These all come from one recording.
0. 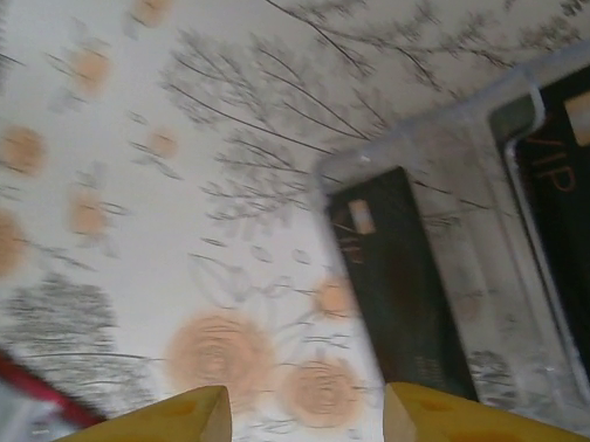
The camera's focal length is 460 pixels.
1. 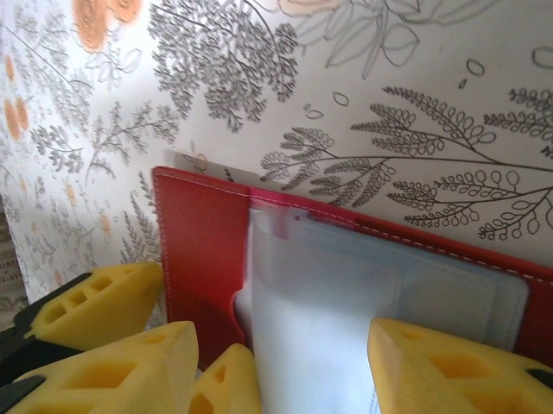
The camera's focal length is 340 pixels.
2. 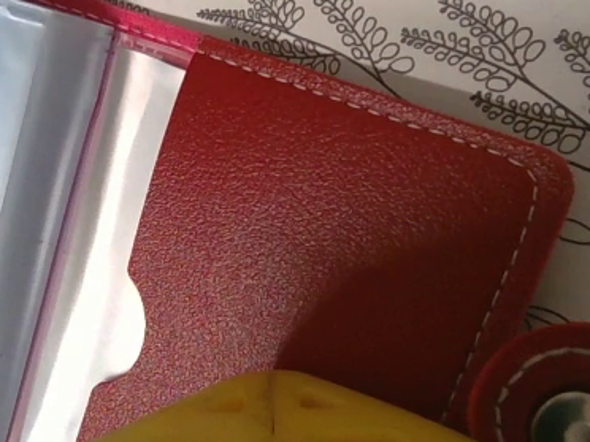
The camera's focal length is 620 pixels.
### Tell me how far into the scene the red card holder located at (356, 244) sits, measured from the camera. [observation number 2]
I'd say 3.5 in.

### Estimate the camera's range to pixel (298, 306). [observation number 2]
The camera is 3.6 in from pixel (298, 306).

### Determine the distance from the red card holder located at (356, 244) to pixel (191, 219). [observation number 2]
1.1 in

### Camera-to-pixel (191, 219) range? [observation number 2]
The depth is 3.8 in.

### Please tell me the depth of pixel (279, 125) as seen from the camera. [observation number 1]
It's 4.5 in away.

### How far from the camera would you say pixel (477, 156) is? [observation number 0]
6.7 in.

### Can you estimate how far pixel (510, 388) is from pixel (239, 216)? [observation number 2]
Looks like 1.7 in.

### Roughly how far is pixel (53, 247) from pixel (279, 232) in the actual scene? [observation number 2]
1.6 in

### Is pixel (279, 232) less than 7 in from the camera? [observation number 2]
yep

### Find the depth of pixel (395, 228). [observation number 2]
Depth: 3.4 in.

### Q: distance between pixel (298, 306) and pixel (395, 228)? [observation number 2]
My estimate is 0.7 in.

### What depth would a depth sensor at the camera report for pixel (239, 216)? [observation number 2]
About 3.7 in.

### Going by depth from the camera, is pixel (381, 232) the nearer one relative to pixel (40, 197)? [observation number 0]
yep

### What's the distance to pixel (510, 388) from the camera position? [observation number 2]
About 3.2 in.

